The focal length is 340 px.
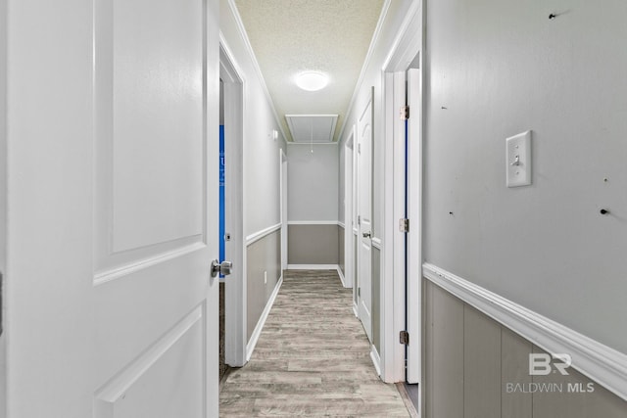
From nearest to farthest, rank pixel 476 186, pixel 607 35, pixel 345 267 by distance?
pixel 607 35 → pixel 476 186 → pixel 345 267

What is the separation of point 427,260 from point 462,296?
35cm

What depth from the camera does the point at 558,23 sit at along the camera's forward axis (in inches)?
25.6

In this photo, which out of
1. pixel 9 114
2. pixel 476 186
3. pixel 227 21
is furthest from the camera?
pixel 227 21

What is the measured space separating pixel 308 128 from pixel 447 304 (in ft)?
13.6

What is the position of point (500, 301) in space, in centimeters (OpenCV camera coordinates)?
(45, 22, 83)

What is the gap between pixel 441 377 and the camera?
1.23 m

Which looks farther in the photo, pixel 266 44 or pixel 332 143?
pixel 332 143

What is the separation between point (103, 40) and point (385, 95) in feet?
5.92

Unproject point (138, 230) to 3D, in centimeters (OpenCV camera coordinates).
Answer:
(-35, 4, 69)

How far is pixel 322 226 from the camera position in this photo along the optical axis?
6.03 m

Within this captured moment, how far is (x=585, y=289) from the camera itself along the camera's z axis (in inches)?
23.4

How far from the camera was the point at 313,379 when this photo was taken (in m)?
2.18

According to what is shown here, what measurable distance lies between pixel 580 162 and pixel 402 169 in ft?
5.04

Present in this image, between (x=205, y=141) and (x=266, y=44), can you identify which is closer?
(x=205, y=141)

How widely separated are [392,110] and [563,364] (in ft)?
5.72

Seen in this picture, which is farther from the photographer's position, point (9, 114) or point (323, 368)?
point (323, 368)

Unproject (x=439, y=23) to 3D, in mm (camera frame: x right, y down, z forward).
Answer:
(452, -665, 1232)

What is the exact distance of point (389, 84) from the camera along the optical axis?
7.00ft

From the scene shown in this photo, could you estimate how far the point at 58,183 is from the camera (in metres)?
0.47

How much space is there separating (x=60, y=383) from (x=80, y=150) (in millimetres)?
330

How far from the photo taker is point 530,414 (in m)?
0.75

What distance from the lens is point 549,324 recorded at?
26.4 inches
